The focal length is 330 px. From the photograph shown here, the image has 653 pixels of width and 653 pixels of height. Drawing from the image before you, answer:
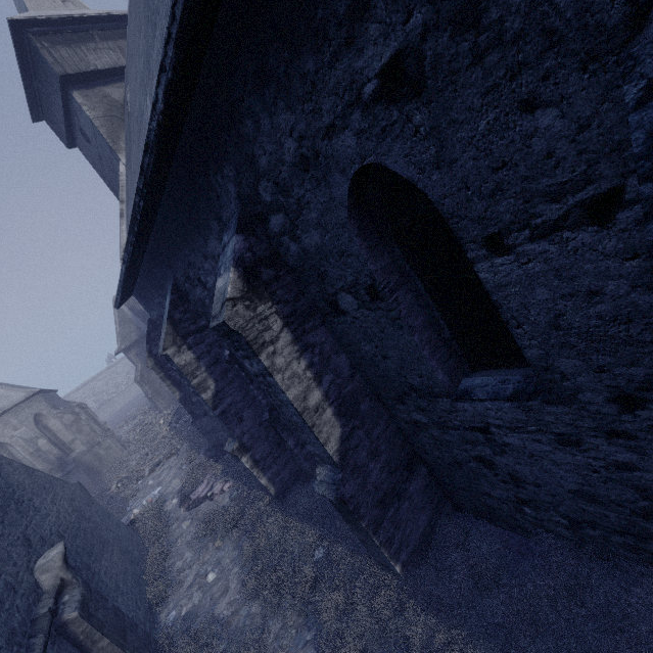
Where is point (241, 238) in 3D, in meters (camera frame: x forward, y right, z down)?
(4.26, -1.11, -1.15)

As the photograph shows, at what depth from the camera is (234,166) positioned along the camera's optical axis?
12.8ft

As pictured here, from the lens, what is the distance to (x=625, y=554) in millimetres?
3542

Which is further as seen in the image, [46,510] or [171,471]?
[171,471]

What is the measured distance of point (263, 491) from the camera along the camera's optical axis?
362 inches

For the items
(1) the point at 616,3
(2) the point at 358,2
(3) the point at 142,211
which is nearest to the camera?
(1) the point at 616,3

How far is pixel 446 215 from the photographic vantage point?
103 inches

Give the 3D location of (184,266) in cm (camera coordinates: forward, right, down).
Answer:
(680, -296, -126)

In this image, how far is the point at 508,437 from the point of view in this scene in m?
3.72

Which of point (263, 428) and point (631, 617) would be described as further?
point (263, 428)

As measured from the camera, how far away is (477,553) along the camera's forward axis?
4.67 metres

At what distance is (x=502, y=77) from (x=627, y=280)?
150cm

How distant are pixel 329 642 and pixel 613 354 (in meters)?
5.77

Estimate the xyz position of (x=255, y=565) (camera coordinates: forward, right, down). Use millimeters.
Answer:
(7243, -1565, 5293)

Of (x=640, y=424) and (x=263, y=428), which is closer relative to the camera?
(x=640, y=424)

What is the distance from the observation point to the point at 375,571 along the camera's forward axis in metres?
5.24

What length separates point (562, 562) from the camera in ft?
13.0

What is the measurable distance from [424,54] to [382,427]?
446 centimetres

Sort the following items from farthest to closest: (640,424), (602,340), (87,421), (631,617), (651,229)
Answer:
(87,421)
(631,617)
(640,424)
(602,340)
(651,229)

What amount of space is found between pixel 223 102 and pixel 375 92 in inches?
73.0

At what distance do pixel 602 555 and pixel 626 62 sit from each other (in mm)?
4980

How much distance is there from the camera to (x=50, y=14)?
10.3 meters

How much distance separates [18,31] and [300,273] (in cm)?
1364
